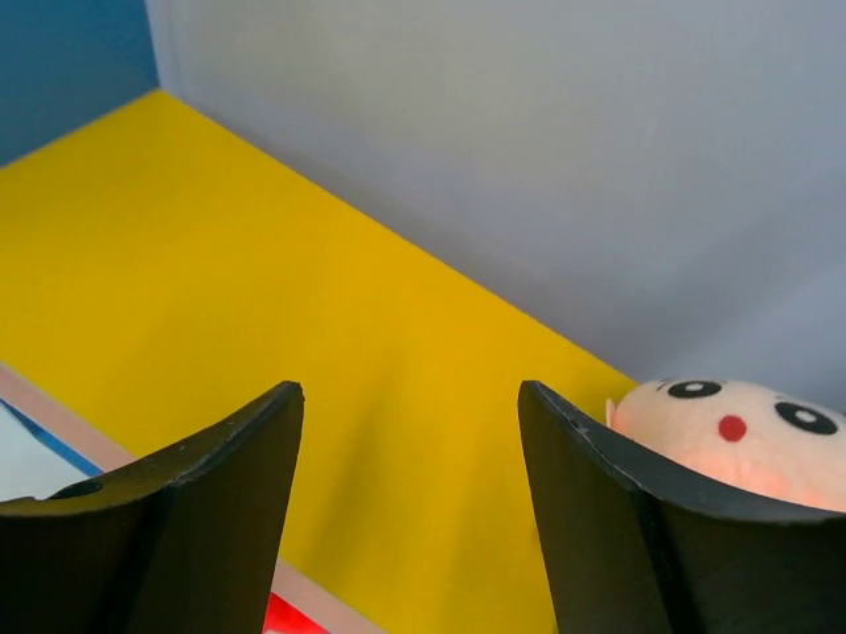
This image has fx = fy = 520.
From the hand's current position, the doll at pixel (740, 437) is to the right.
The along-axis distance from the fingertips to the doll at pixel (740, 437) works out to 0.018 m.
